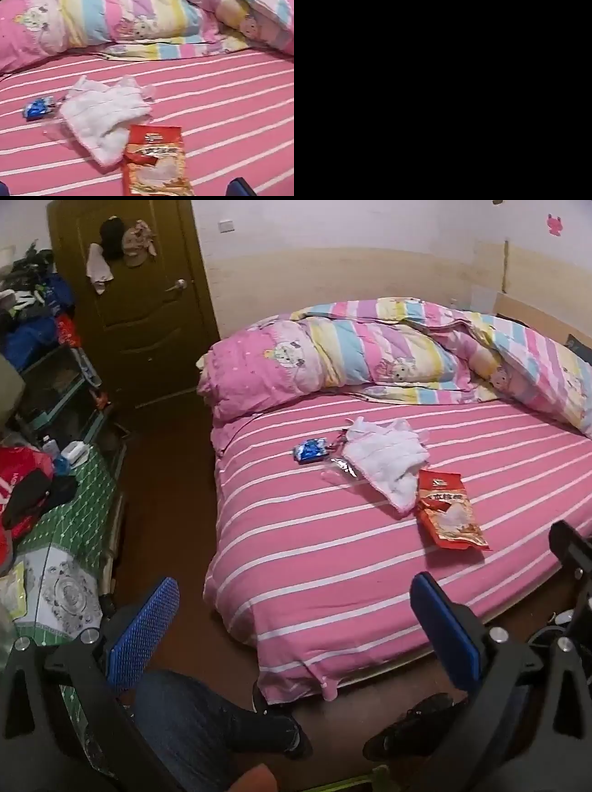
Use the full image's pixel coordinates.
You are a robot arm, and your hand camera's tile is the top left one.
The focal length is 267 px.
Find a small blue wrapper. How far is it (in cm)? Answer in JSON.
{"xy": [36, 108], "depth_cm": 64.1}
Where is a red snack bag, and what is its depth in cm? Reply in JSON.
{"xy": [157, 166], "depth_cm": 49.6}
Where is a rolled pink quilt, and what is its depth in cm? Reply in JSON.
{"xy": [159, 13], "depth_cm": 84.1}
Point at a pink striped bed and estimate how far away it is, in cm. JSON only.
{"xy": [246, 134], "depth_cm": 57.0}
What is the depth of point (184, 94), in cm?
70.7
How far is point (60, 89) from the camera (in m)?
0.745
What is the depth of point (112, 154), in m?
0.519
